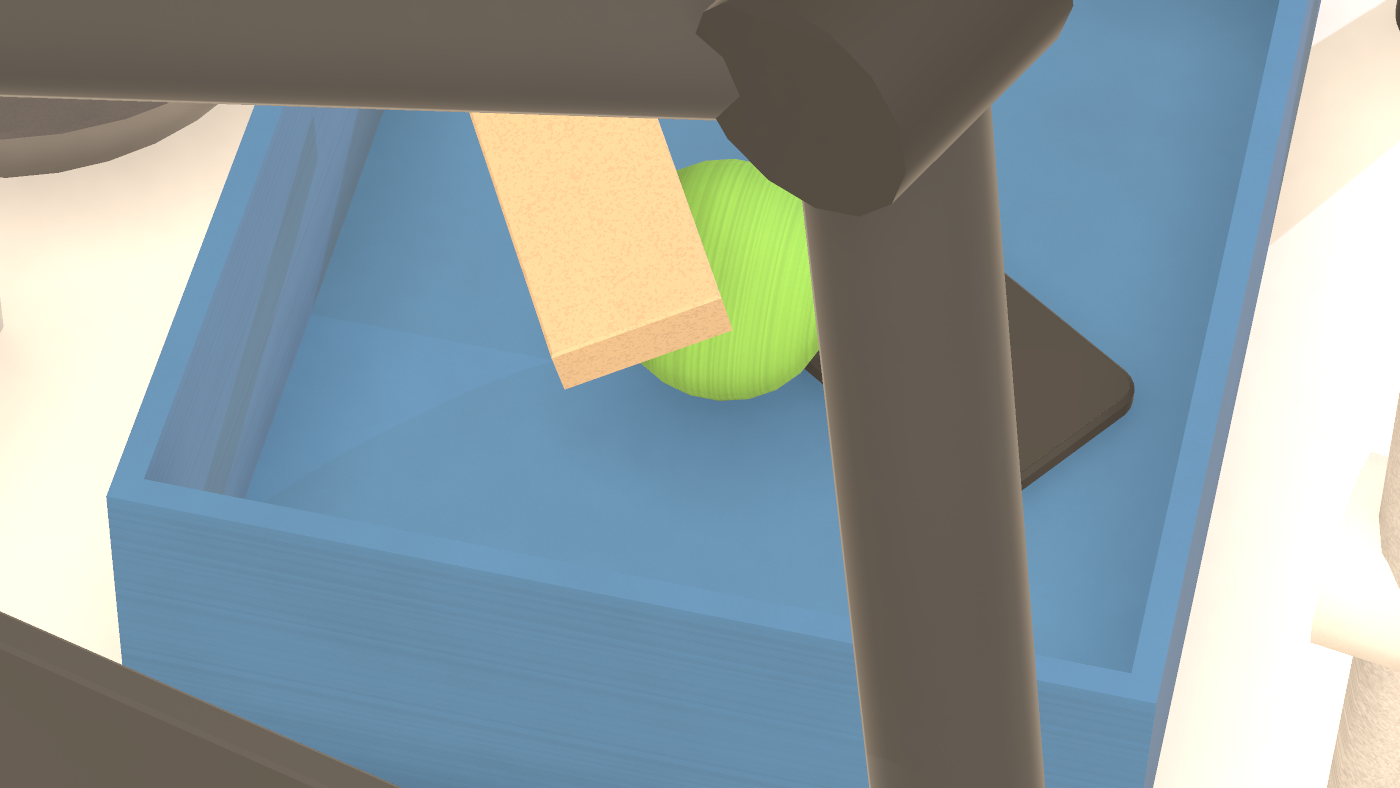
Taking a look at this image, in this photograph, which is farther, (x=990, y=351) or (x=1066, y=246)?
(x=1066, y=246)

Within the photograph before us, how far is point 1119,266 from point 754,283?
0.502 feet

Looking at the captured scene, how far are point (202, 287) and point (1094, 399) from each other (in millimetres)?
296

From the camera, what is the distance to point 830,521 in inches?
66.17

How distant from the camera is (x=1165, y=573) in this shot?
1.524m

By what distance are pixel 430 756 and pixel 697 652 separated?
4.31 inches

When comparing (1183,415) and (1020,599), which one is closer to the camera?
(1020,599)

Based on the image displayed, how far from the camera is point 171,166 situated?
1770mm

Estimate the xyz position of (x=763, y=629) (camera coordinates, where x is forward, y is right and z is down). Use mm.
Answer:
(1510, 18, 65)

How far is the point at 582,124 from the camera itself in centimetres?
165.4

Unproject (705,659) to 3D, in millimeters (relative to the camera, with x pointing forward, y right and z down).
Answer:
(1526, 2, 74)

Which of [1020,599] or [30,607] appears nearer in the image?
[1020,599]

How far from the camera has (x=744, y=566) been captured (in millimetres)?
1669

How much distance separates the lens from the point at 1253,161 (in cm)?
162.2

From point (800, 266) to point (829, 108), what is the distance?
60.4 centimetres

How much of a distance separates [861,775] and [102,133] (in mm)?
354

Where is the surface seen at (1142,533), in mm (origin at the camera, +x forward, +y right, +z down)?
(1681, 137, 43)

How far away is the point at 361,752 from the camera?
5.249ft

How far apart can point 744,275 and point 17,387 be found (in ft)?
0.779

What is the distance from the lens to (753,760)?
5.113 ft

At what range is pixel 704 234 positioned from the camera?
5.429 feet
